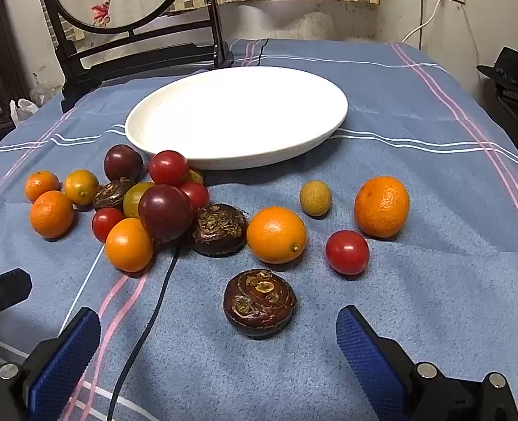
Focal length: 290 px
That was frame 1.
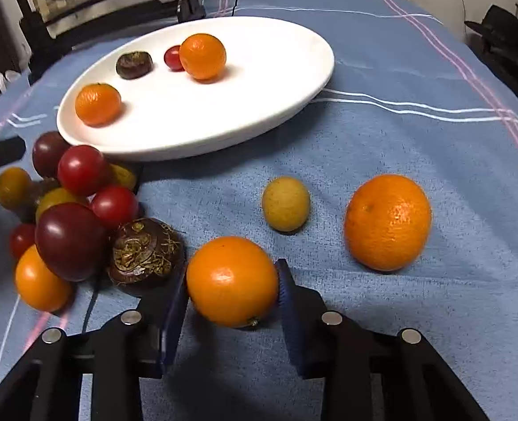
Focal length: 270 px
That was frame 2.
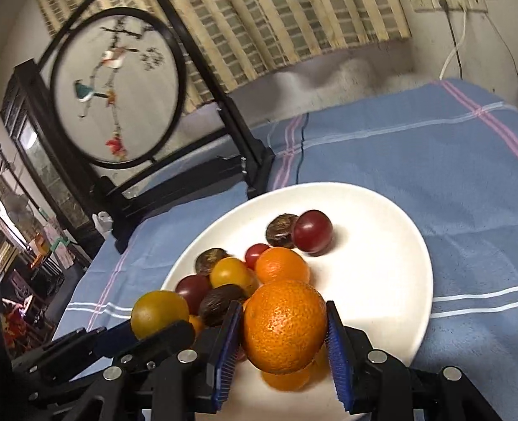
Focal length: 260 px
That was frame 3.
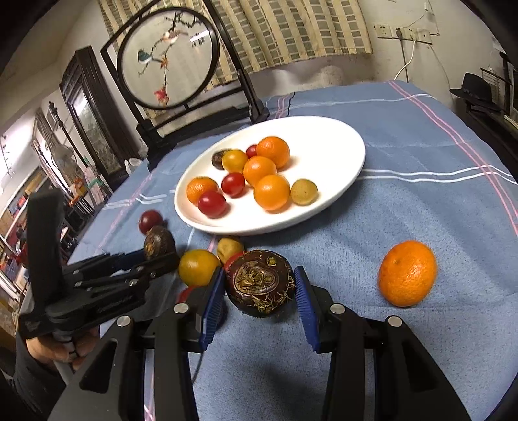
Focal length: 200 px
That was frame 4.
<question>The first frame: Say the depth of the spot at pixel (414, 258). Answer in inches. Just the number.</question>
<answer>7.3</answer>
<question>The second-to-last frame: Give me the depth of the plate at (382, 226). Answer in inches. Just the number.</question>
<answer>8.0</answer>
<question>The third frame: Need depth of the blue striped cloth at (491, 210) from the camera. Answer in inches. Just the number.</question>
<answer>6.7</answer>
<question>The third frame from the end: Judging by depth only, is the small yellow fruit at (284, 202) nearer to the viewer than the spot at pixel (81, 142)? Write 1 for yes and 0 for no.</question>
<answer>1</answer>
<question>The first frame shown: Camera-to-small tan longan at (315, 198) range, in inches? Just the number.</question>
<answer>8.5</answer>
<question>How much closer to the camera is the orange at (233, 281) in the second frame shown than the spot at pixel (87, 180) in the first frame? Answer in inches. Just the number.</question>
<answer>5.9</answer>
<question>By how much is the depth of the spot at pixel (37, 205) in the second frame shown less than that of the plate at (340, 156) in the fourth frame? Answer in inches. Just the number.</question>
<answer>3.4</answer>
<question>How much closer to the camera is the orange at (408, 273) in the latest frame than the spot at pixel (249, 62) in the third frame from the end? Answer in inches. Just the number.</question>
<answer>6.1</answer>
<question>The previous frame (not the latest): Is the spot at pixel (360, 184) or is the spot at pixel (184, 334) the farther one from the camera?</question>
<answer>spot at pixel (360, 184)</answer>
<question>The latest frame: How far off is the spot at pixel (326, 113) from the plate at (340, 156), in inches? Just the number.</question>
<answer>8.3</answer>
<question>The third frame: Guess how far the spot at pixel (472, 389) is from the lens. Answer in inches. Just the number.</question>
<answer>1.6</answer>
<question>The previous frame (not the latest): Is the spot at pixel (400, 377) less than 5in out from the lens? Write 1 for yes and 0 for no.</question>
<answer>1</answer>
